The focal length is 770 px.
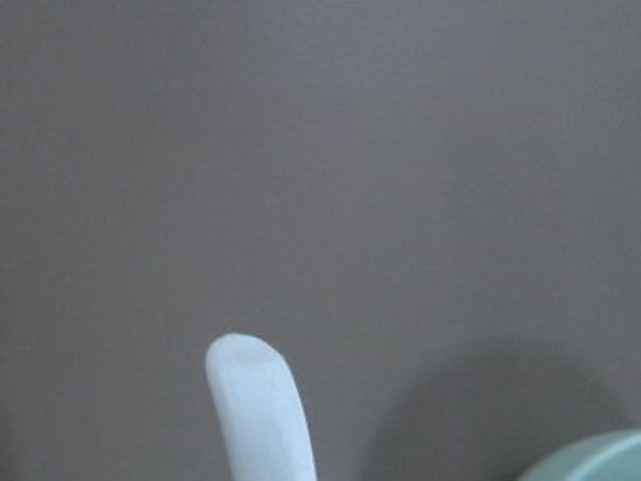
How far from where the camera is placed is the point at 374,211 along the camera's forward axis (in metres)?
0.302

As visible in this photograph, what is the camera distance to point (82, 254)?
0.263m

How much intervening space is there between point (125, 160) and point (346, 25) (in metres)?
0.103

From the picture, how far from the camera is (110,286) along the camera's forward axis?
0.266 metres

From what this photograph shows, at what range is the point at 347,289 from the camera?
296 mm

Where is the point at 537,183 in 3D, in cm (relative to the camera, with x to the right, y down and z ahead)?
(8.8, -2.4, 32.8)

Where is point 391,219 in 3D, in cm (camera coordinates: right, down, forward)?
(2.7, -0.8, 30.4)

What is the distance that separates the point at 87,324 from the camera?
0.859 ft

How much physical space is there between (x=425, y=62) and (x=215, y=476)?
0.180 metres

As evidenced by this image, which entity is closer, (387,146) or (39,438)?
(39,438)

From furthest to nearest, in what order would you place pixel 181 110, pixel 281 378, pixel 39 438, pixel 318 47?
pixel 318 47 → pixel 181 110 → pixel 39 438 → pixel 281 378

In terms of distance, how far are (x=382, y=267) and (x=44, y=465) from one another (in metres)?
0.142

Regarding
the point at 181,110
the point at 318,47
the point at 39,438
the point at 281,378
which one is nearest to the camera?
the point at 281,378

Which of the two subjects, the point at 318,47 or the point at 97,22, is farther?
the point at 318,47

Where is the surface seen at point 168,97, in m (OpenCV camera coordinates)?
(-0.055, -0.053, 0.278)

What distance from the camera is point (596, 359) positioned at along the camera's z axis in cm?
33.1

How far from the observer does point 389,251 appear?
0.303m

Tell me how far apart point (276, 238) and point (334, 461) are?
0.282 feet

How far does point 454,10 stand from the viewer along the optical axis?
32.2cm

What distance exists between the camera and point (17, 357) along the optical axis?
0.253 m

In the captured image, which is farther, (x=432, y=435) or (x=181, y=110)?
(x=432, y=435)

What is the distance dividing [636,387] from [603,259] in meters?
0.055

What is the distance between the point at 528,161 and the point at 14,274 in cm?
20.7
